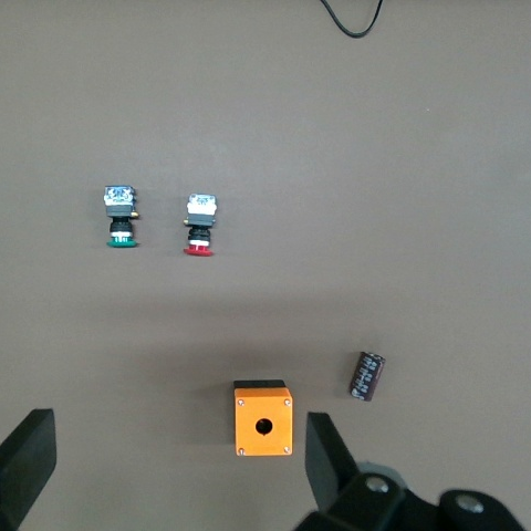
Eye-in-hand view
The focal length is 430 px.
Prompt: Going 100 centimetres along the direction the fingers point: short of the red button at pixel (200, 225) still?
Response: No

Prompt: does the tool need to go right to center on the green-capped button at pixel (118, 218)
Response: No

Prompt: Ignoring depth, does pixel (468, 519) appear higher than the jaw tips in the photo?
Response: No.

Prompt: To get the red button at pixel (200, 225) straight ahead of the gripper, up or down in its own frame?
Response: In the gripper's frame, the vertical direction toward the red button at pixel (200, 225) is up.

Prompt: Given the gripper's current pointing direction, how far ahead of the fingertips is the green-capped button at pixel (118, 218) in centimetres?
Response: 40.8 centimetres or so.

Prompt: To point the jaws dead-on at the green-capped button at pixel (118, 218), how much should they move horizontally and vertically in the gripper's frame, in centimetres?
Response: Shift 10.8 centimetres to the left and 7.7 centimetres up.

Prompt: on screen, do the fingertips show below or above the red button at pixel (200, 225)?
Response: In the photo, the fingertips are below the red button at pixel (200, 225).

